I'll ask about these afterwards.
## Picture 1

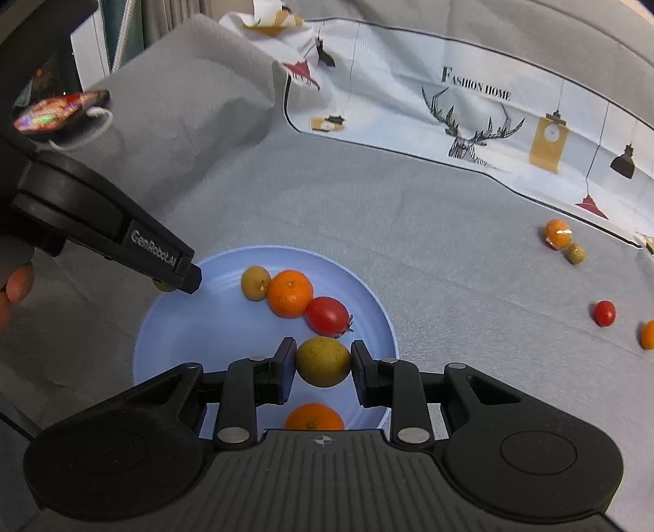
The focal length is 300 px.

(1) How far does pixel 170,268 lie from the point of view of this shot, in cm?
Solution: 12.2 cm.
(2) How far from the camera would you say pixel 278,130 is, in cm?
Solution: 43.4 cm.
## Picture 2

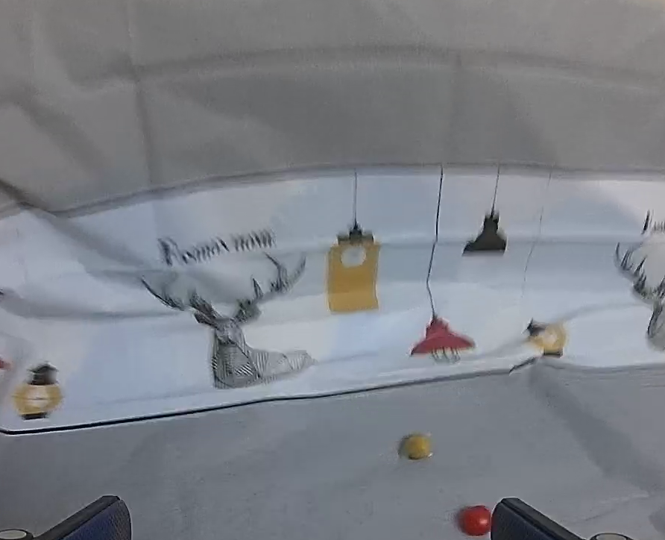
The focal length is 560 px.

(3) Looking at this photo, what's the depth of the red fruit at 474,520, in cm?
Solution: 49.2 cm.
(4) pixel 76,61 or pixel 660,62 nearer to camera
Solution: Pixel 76,61.
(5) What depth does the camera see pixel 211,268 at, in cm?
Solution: 61.2 cm.
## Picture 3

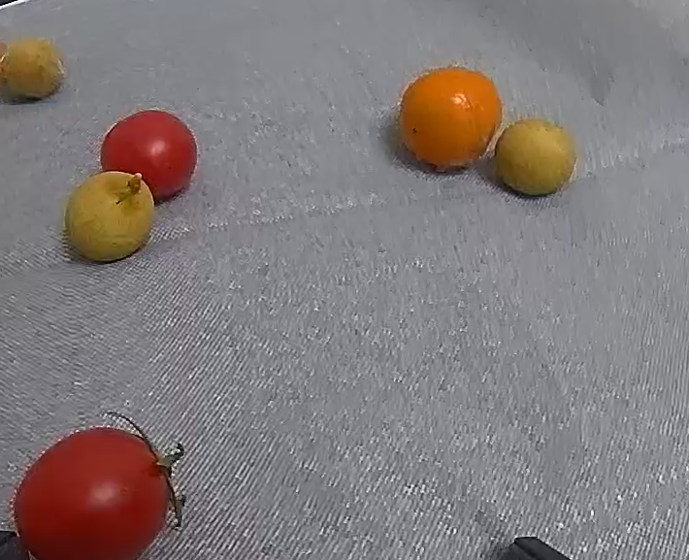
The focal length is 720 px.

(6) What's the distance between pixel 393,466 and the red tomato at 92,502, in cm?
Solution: 6.7 cm.
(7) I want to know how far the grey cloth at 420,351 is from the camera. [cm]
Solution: 18.2 cm.
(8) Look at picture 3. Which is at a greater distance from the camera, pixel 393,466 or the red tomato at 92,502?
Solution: Pixel 393,466.
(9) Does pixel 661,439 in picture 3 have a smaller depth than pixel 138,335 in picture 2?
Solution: Yes.
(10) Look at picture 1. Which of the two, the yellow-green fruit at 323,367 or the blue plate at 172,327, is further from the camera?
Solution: The blue plate.
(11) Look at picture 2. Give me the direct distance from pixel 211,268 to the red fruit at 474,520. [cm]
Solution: 38.9 cm.
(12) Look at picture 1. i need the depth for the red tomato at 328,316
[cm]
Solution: 22.8 cm.
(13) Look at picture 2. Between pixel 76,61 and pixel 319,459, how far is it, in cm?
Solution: 46.8 cm.
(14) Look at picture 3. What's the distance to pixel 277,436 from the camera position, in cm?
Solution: 16.2 cm.
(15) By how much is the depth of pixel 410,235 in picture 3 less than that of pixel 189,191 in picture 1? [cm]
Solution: 11.3 cm.
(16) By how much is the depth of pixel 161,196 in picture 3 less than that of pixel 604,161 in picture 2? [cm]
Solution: 40.1 cm.
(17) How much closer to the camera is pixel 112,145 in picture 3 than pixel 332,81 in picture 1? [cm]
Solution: 25.9 cm.
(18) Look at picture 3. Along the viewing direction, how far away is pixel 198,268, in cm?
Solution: 20.0 cm.
